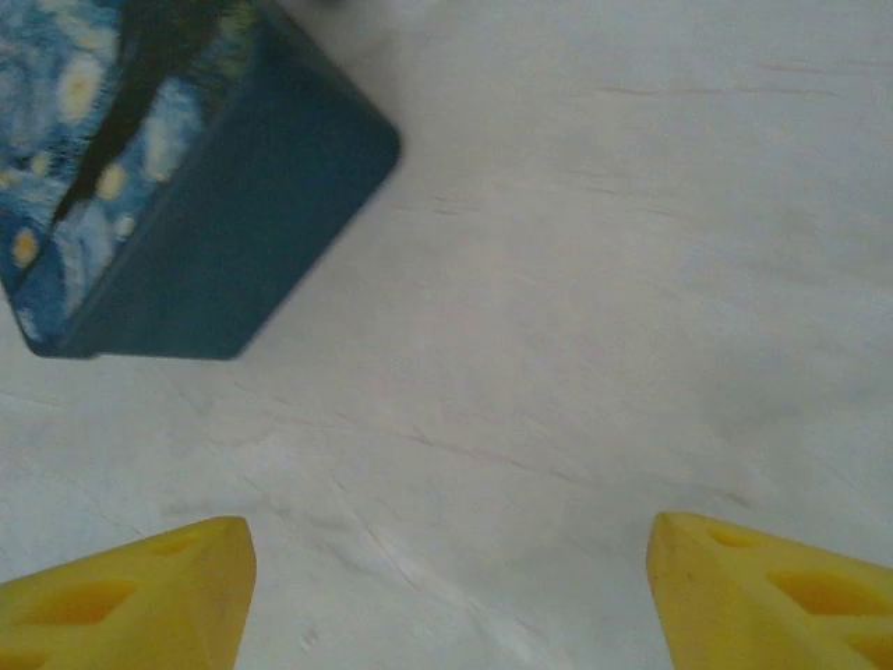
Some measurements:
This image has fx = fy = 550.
> How far is the box at pixel x=209, y=237 from where the fingertips are? [m]
Looks like 0.126 m.
